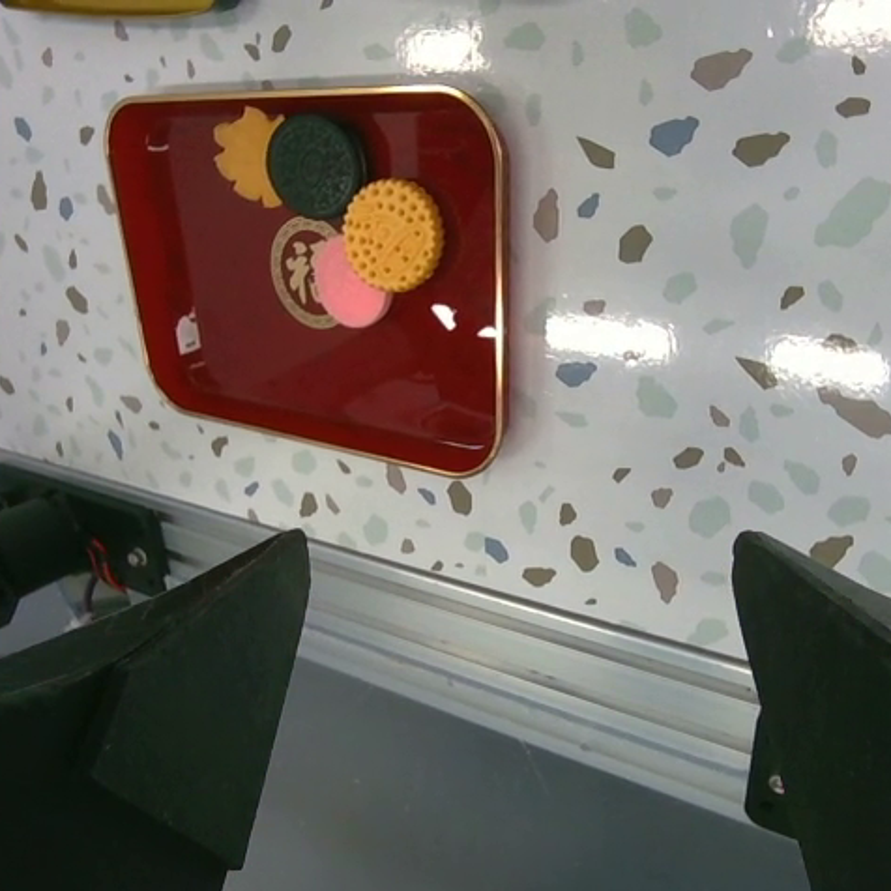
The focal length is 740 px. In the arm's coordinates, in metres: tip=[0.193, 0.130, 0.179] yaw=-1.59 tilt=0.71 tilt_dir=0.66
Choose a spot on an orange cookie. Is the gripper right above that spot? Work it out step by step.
Orange cookie: pixel (392, 219)
Going straight down, the gripper lands at: (729, 374)
Gap right in the picture ~ -0.145 m
Gap up in the picture ~ 0.057 m
Picture right, in the arm's axes = (cos(yaw), sin(yaw)) = (cos(-1.59), sin(-1.59)) = (-0.019, -1.000)
Picture up, in the arm's axes = (-sin(yaw), cos(yaw)) = (1.000, -0.019)
Move = gap right * picture right + gap up * picture up = -0.145 * (-0.019, -1.000) + 0.057 * (1.000, -0.019) = (0.060, 0.144) m
New position = tip + move = (0.193, 0.130) + (0.060, 0.144) = (0.253, 0.274) m
Length of the move = sqrt(0.060**2 + 0.144**2) = 0.156 m
Lined up (within 0.02 m)? 0.156 >= 0.02, so no
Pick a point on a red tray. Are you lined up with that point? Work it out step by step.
Red tray: pixel (242, 350)
Going straight down, the gripper lands at: (729, 374)
Gap right in the picture ~ -0.271 m
Gap up in the picture ~ -0.014 m, ignoring height (the point only appears above the landing spot because of the viewpoint)
Picture right, in the arm's axes = (cos(yaw), sin(yaw)) = (cos(-1.59), sin(-1.59)) = (-0.019, -1.000)
Picture up, in the arm's axes = (-sin(yaw), cos(yaw)) = (1.000, -0.019)
Move = gap right * picture right + gap up * picture up = -0.271 * (-0.019, -1.000) + (-0.014) * (1.000, -0.019) = (-0.009, 0.271) m
New position = tip + move = (0.193, 0.130) + (-0.009, 0.271) = (0.184, 0.401) m
Length of the move = sqrt((-0.009)**2 + 0.271**2) = 0.271 m
Lined up (within 0.02 m)? 0.271 >= 0.02, so no
